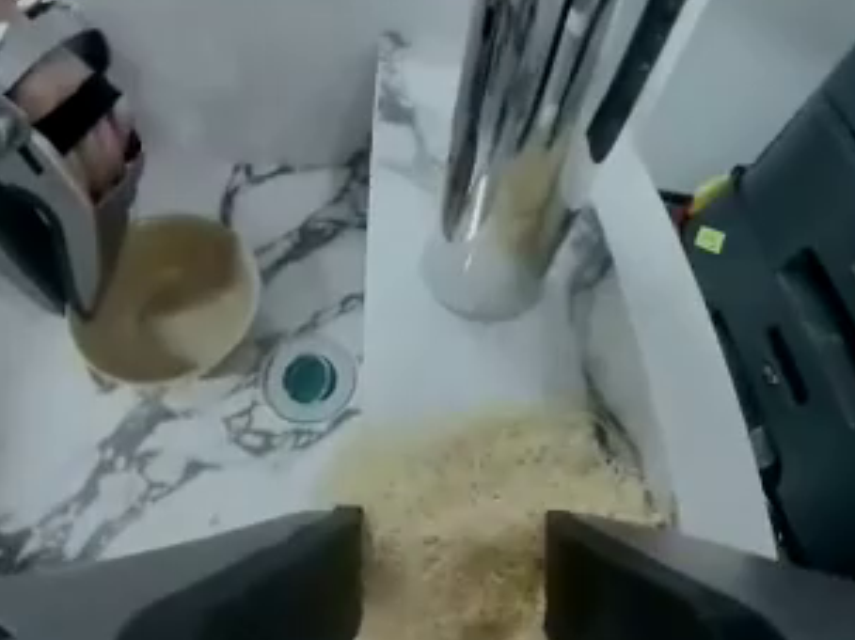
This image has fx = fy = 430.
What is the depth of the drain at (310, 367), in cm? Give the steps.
Actual span ≈ 5.7 cm
Endpoints: (310, 339), (310, 421)
Apparent span = 421 − 339 = 82 px
Distance from the camera = focal length × actual span ÷ apparent span = 430 × 5.7 ÷ 82 = 29.9 cm
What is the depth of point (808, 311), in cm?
41.1
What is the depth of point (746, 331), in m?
0.490
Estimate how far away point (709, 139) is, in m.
0.638
